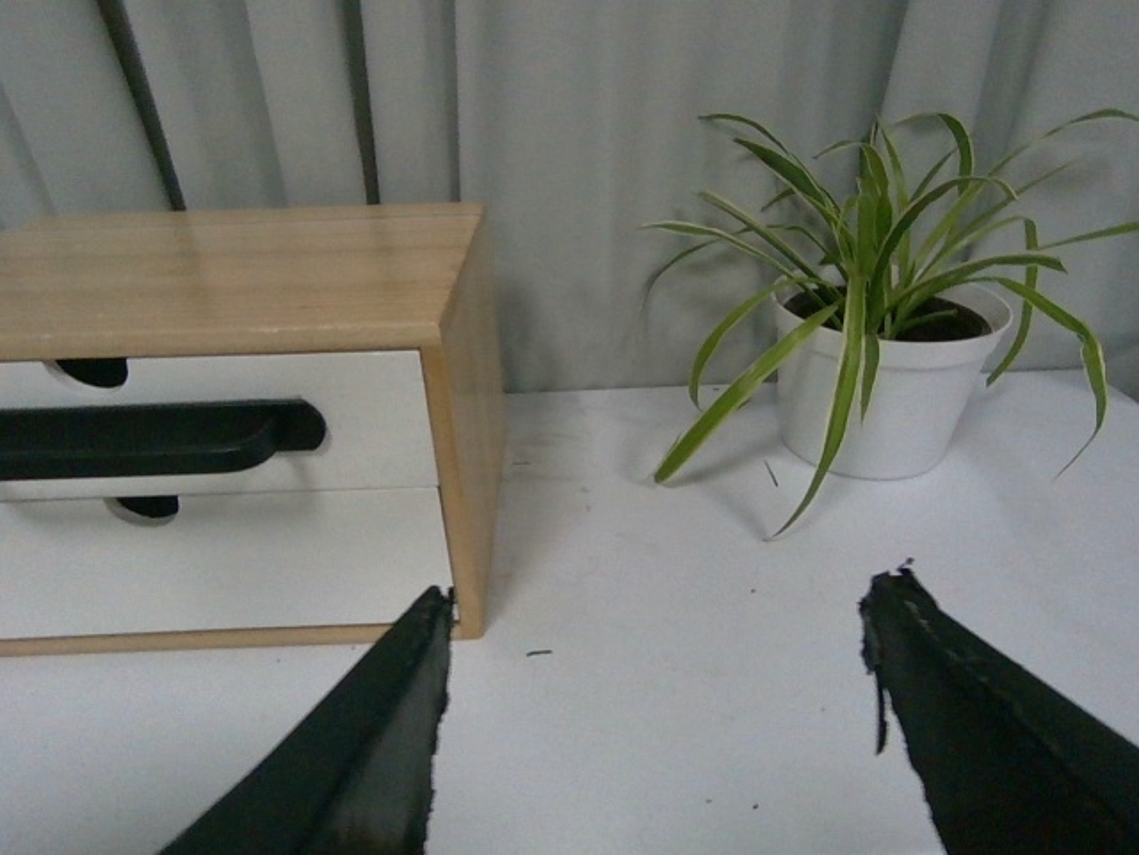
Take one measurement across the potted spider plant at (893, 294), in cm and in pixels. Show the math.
Real size ≈ 28.1 cm
Edges: (891, 124), (896, 475)
Apparent size = √((896 - 891)² + (475 - 124)²) = 351 px
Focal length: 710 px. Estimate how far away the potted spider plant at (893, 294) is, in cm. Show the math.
Distance from the camera = focal length · real size / apparent size = 710 · 28.1 / 351 = 56.8 cm
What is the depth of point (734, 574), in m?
0.48
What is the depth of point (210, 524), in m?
0.38
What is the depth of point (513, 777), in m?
0.36
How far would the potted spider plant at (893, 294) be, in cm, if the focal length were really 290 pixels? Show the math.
Distance from the camera = focal length · real size / apparent size = 290 · 28.1 / 351 = 23.2 cm
